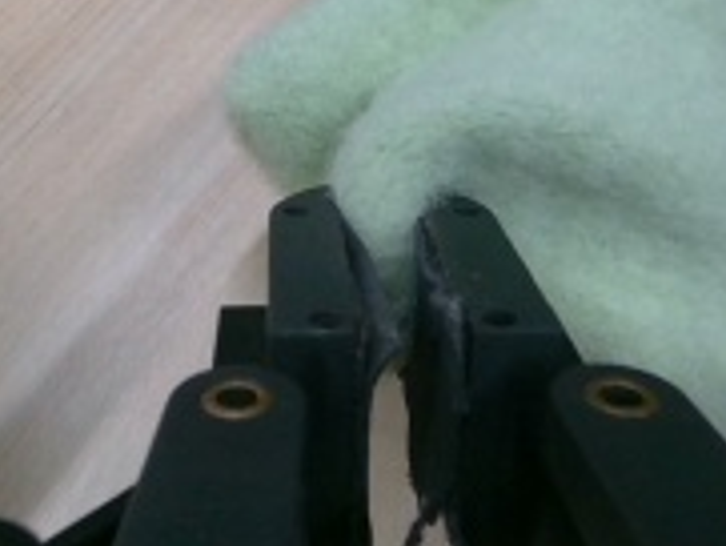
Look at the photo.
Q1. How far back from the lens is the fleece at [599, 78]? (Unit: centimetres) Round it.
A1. 9 centimetres.

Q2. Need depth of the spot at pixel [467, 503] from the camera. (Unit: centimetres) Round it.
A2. 8 centimetres.

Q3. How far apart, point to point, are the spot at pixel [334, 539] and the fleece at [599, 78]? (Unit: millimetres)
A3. 54 millimetres.

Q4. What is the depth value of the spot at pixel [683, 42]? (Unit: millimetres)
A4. 96 millimetres.

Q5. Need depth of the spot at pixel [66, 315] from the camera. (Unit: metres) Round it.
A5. 0.14 metres.

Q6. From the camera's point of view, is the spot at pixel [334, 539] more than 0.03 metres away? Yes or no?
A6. Yes.

